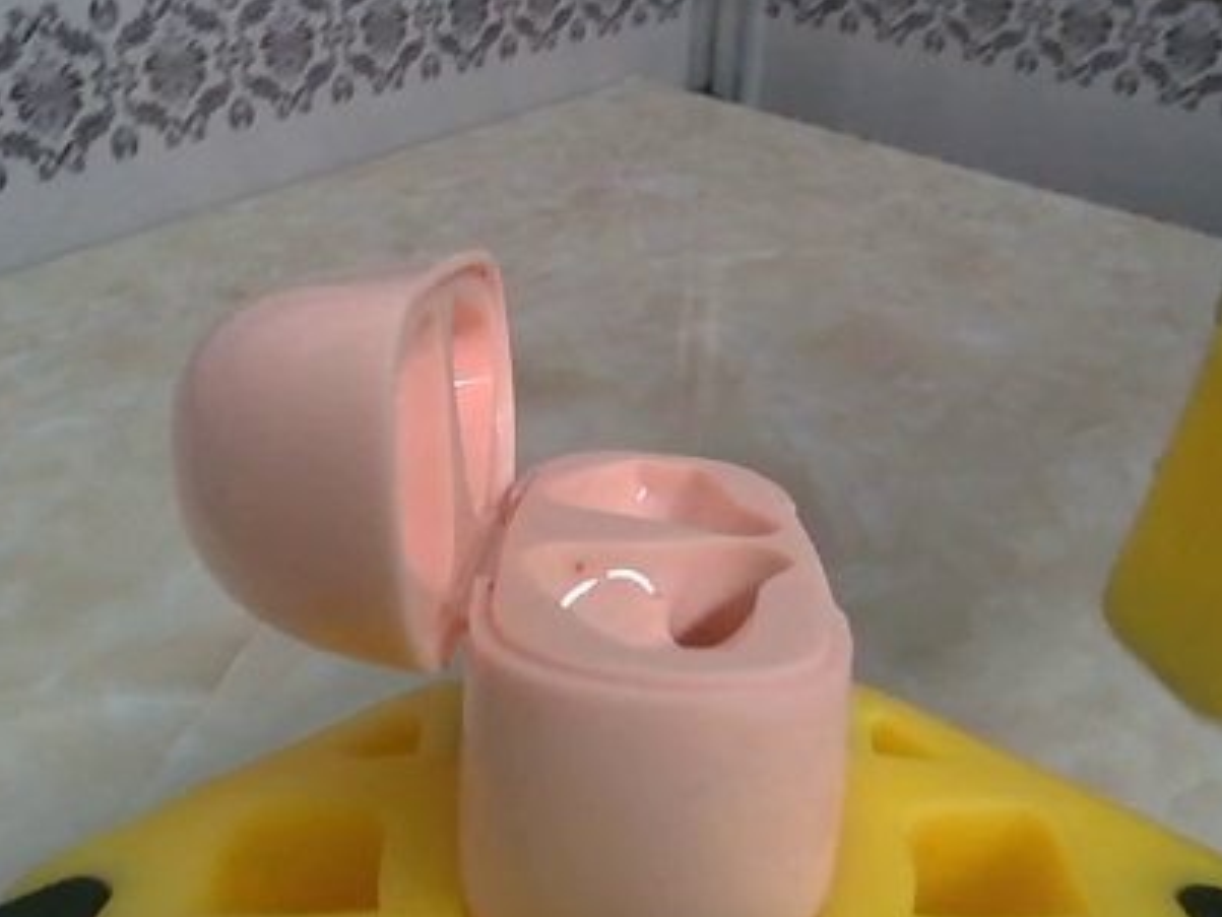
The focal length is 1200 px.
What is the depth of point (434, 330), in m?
0.080
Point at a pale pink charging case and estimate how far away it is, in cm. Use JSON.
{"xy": [638, 598], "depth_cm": 7.3}
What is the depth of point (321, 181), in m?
0.598
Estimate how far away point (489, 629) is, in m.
0.062
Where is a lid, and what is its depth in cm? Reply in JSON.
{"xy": [348, 403], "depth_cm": 6.6}
